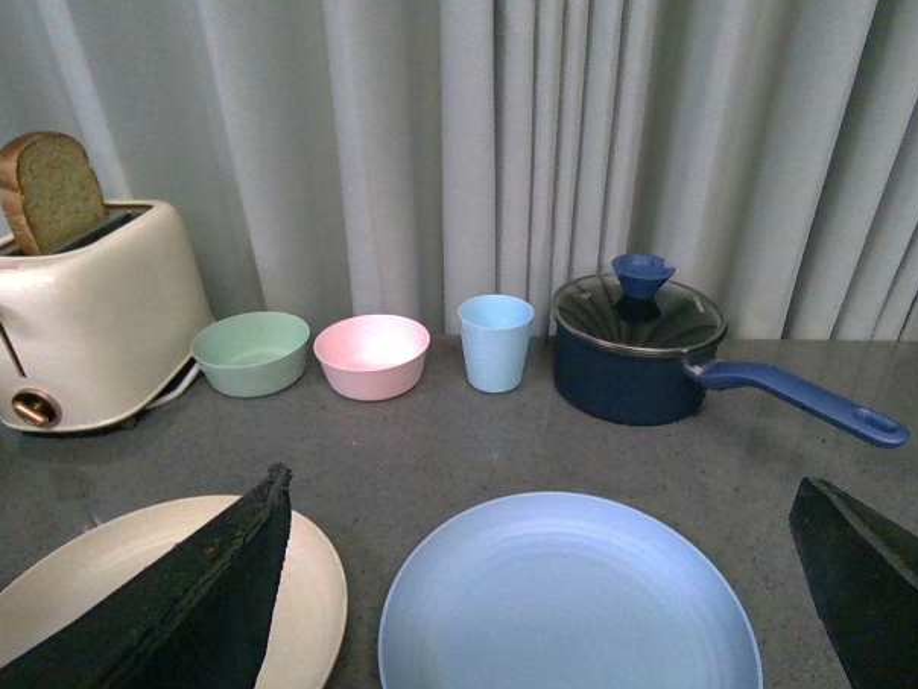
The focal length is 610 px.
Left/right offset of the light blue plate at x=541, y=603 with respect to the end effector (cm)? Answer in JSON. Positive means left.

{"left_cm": -2.8}

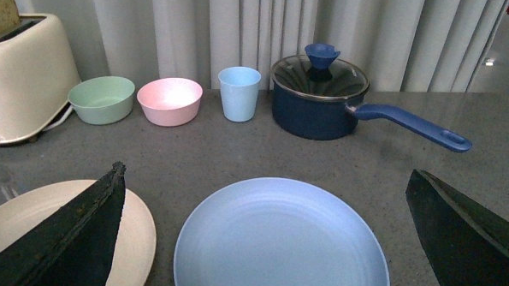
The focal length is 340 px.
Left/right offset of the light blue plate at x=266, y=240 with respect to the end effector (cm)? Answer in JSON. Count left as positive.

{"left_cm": -2.8}

